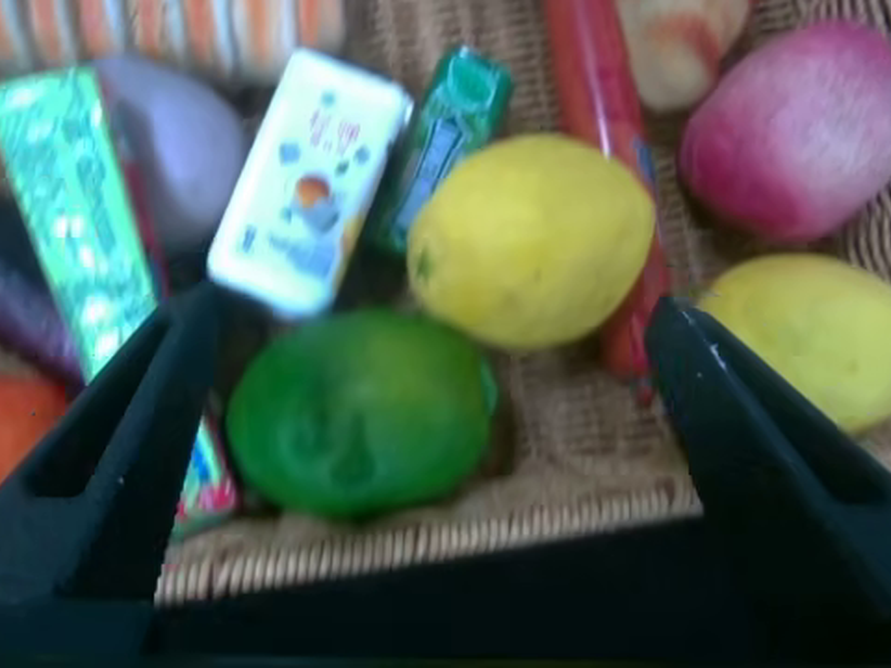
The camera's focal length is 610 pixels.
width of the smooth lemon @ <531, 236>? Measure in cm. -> 6.6
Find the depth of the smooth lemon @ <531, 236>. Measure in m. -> 0.168
